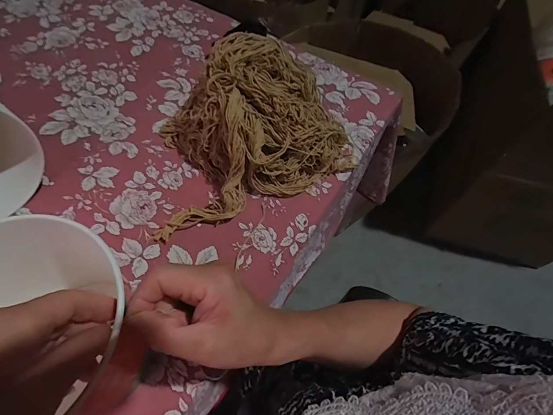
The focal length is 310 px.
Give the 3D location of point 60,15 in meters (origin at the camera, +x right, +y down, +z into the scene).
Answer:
(-0.434, -0.385, 0.614)

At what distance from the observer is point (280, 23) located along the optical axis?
112.6 centimetres

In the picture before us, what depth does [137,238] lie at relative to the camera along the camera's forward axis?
0.381 metres

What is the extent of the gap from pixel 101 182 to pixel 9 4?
527mm

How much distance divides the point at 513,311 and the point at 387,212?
756 millimetres

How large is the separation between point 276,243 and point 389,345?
0.549 feet

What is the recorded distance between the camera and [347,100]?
20.60 inches

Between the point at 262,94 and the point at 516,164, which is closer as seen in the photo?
the point at 262,94

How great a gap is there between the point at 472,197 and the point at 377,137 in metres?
1.016

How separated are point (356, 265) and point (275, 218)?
2.922 ft

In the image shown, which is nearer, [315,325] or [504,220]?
[315,325]

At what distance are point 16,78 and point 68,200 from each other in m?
0.285

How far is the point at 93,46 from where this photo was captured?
569 millimetres

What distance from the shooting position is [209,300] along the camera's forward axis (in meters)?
0.211

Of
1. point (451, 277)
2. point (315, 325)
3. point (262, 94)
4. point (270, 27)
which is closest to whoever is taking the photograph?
point (315, 325)

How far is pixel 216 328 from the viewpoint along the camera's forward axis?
214 millimetres

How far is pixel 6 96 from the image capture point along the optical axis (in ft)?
1.611

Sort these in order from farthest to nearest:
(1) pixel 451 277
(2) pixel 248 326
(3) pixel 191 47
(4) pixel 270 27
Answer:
(1) pixel 451 277, (4) pixel 270 27, (3) pixel 191 47, (2) pixel 248 326

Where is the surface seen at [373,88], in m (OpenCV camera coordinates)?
(0.172, -0.211, 0.544)

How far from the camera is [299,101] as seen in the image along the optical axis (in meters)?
0.406

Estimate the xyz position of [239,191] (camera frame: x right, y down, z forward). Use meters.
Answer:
(-0.048, -0.020, 0.395)

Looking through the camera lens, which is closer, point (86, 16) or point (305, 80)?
point (305, 80)

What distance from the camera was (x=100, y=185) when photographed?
417 mm
